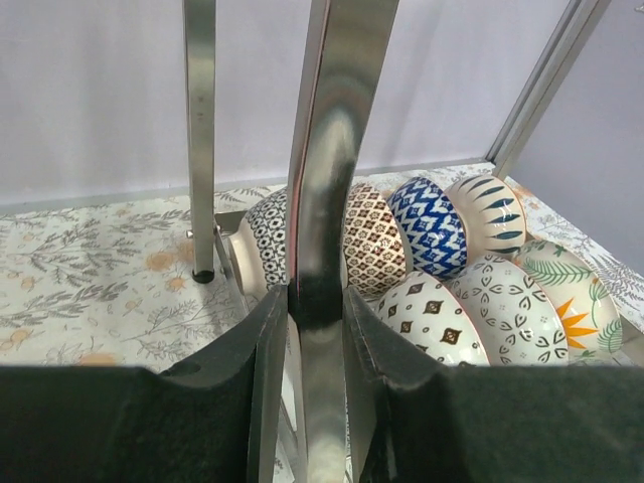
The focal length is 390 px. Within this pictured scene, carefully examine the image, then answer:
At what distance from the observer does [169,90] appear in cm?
45.5

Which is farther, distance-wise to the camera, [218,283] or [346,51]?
[218,283]

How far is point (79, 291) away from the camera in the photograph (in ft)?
1.236

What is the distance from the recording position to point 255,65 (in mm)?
482

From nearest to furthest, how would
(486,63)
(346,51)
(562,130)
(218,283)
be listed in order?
(346,51) < (218,283) < (486,63) < (562,130)

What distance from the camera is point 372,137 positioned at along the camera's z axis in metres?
0.660

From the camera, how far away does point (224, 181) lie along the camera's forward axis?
1.870 ft

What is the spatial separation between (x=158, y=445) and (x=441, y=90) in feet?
2.353

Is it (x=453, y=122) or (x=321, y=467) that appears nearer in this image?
(x=321, y=467)

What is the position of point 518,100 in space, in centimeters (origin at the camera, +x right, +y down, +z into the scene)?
(38.7, -29.4, 77.3)

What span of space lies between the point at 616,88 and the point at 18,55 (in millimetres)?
825

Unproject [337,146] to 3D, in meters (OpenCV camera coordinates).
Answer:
(0.004, -0.029, 0.113)

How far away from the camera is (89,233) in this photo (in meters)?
0.434

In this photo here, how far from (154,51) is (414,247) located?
0.348 meters

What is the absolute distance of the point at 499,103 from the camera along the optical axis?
2.486 ft

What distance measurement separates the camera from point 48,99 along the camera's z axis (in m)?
0.405

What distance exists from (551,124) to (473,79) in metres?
0.191

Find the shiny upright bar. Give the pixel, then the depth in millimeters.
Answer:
(327,151), 113 millimeters
